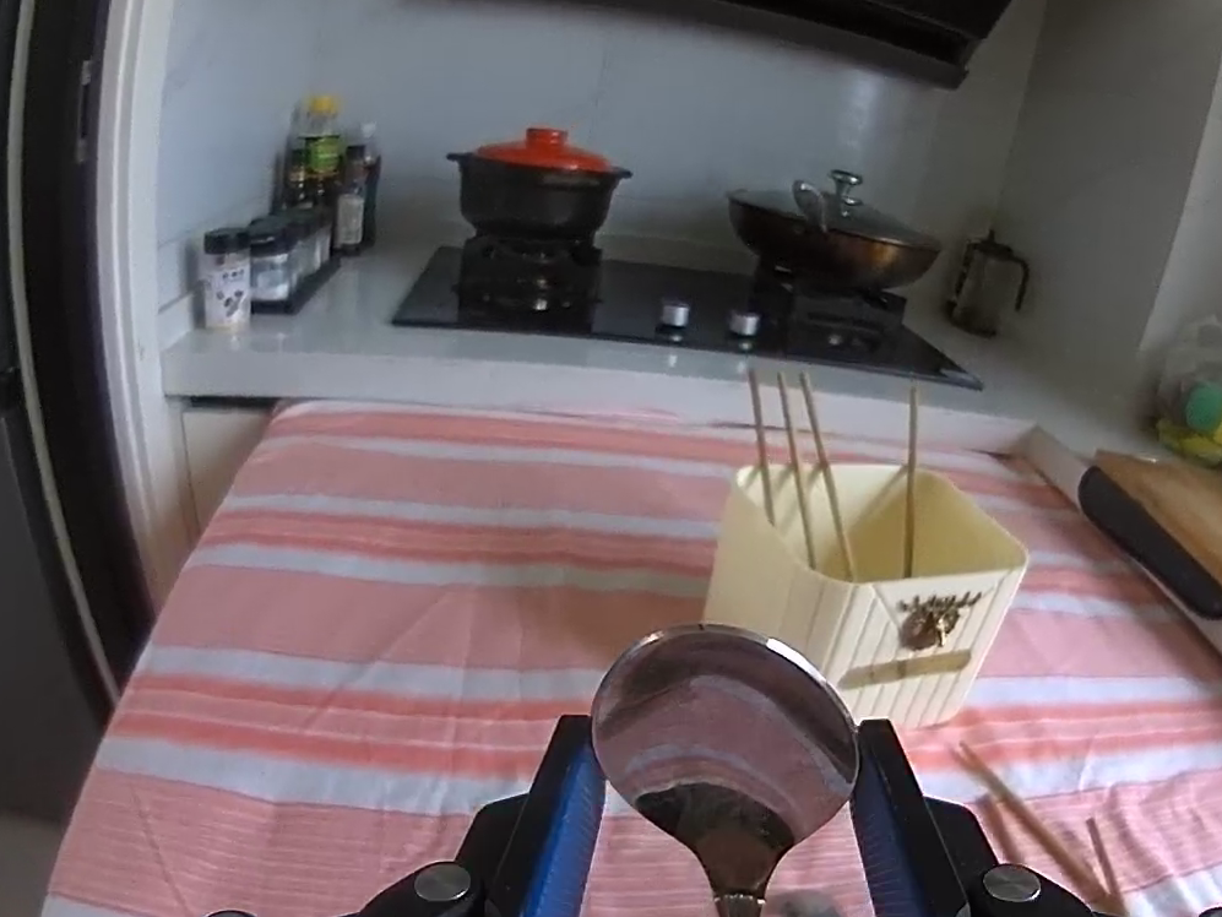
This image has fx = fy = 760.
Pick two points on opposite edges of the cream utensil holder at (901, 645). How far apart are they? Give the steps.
Physical span ~ 18.2 cm
Edge pixels: (724, 512), (992, 641)
Span in pixels = sqrt((992 - 724)**2 + (641 - 512)**2) = 297 px
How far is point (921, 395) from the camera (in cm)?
89.0
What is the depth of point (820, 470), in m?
0.484
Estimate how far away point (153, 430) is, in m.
0.619
